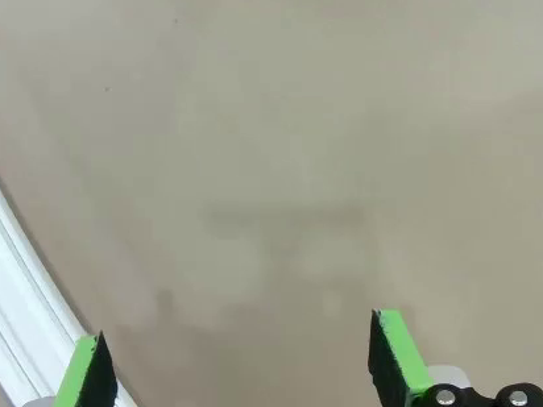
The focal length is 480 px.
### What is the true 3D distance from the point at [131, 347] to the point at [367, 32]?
0.218 meters

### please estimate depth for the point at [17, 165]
0.257 meters

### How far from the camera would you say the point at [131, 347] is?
0.246 meters

